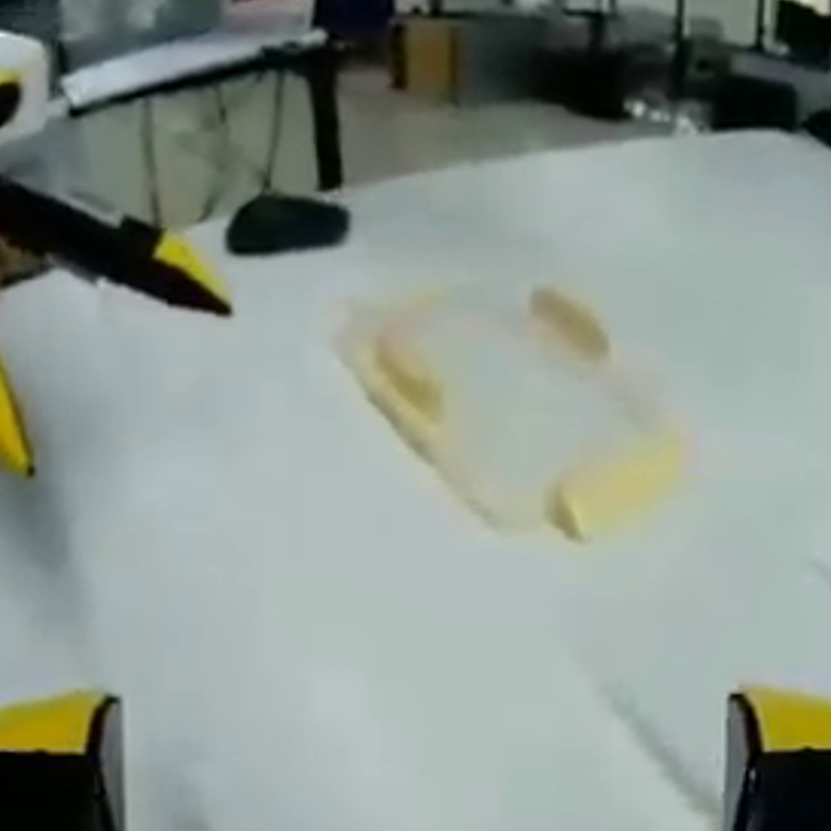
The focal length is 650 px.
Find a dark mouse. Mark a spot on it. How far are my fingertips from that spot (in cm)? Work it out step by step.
Where the fingertips would meet: pixel (473, 658), depth ≈ 12.8 cm
Dark mouse: pixel (278, 223), depth ≈ 48.2 cm
Forward = object depth - fingertip depth = 48.2 - 12.8 = 35.4 cm
Right of the fingertips ≈ -12.1 cm
Down from the fingertips ≈ -18.9 cm
Distance = √(forward² + right² + down²) = √(35.4² + (-12.1)² + (-18.9)²) = 41.9 cm
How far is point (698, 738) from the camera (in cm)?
17.0
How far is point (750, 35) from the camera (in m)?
4.27
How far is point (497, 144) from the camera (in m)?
3.68
